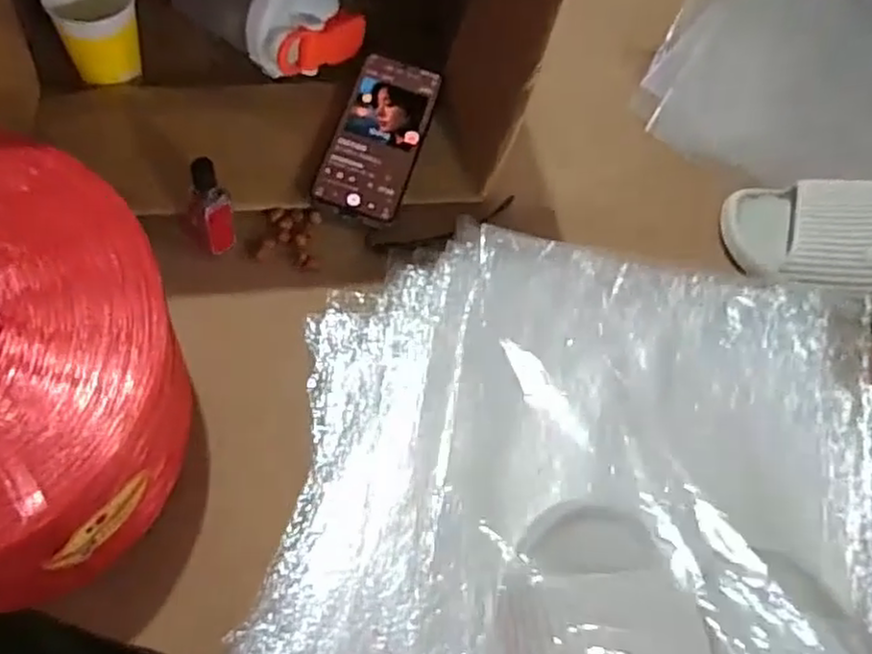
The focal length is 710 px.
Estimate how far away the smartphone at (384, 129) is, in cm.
60.8
